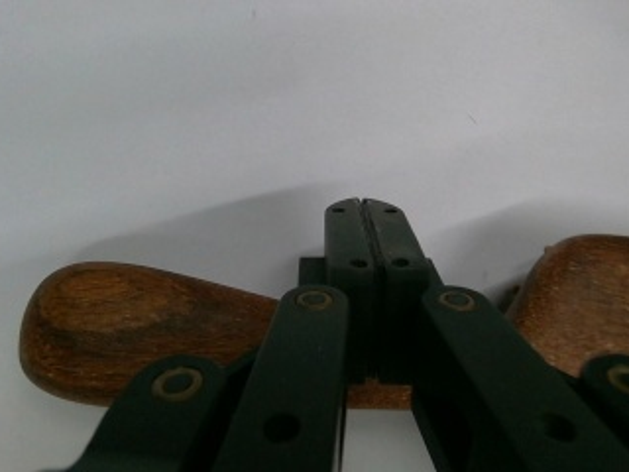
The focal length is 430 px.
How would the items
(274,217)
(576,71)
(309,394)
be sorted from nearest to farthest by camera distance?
1. (309,394)
2. (274,217)
3. (576,71)

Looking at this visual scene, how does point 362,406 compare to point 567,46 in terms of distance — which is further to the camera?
point 567,46

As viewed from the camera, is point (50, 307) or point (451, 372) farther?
point (50, 307)

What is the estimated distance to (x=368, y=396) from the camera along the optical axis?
3.79 inches

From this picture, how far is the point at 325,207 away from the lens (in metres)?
0.122

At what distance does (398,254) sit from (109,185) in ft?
0.243

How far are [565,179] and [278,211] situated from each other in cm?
10.1

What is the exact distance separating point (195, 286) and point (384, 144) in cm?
7.0

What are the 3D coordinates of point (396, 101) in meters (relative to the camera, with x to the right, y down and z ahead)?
(0.025, -0.042, 0.131)

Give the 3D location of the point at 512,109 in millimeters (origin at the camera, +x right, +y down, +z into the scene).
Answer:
(67, -43, 142)

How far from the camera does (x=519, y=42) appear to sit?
0.146 m

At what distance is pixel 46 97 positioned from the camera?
0.352ft

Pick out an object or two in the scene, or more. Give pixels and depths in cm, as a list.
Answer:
- brush [130, 319]: 8.9 cm

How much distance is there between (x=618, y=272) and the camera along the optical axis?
0.309ft

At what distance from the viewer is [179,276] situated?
97mm

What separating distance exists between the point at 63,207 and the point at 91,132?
0.020 meters

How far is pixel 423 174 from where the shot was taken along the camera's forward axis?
0.130m

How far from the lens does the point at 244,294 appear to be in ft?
0.318
